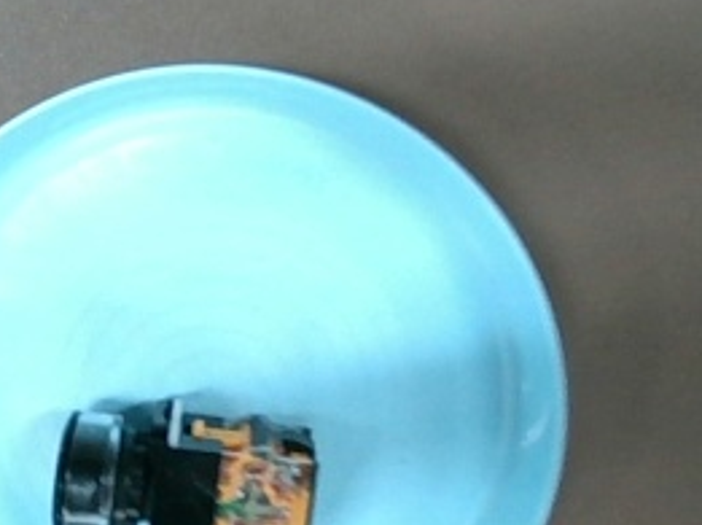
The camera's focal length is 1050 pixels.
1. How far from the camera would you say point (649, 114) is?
That's 283 mm.
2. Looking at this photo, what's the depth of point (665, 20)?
Approximately 279 mm.
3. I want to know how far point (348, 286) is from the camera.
Point (348, 286) sits about 282 mm away.
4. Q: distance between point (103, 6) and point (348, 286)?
Around 98 mm, point to point.
